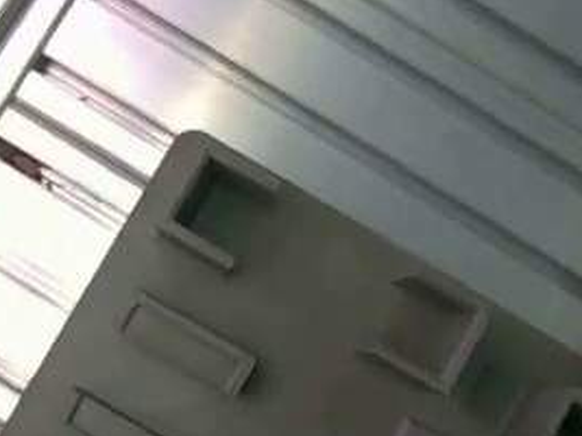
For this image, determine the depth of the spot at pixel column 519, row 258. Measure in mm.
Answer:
377
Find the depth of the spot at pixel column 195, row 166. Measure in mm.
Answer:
321
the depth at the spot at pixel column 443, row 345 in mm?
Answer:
335
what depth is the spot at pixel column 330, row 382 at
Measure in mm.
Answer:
353
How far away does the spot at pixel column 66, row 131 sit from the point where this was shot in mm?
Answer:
364
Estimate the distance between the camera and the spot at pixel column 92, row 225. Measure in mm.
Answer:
359
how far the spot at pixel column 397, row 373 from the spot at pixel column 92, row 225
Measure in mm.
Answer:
141
